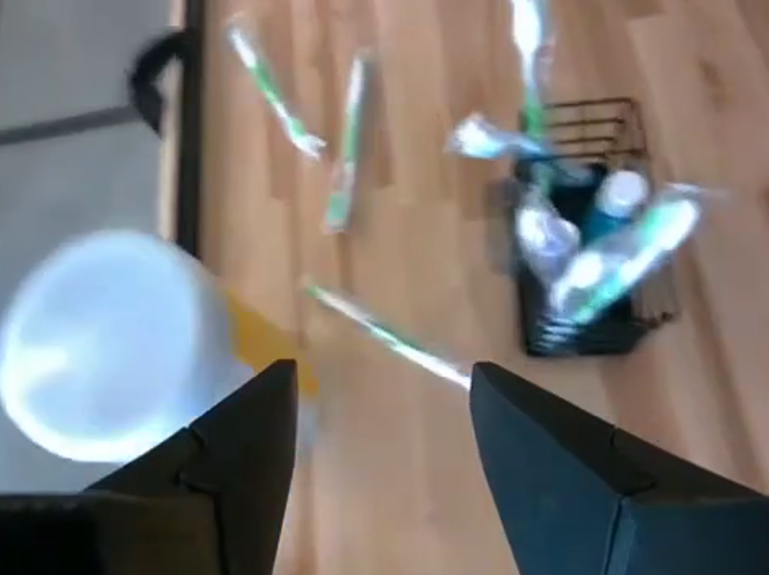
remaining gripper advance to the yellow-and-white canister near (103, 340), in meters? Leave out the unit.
0.124
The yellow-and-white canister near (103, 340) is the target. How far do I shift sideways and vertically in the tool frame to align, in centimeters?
12.3 left, 4.6 down
